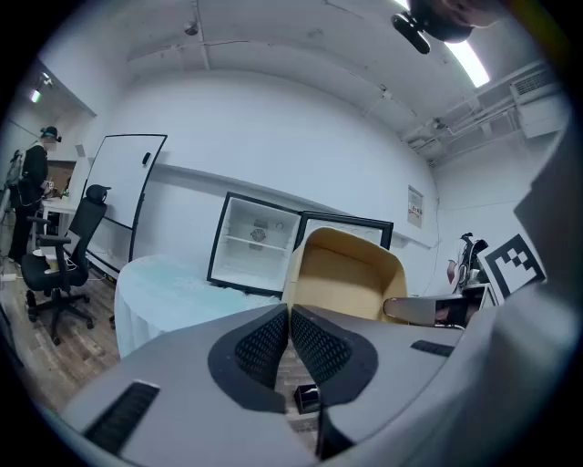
[INFO] relative depth the surface at 230,135 wrt the surface at 253,281: 373 mm
[INFO] more distant of the surface at 371,254 / the surface at 297,317: the surface at 371,254
[INFO] nearer the camera, the container at pixel 351,278 or the surface at 303,195: the container at pixel 351,278
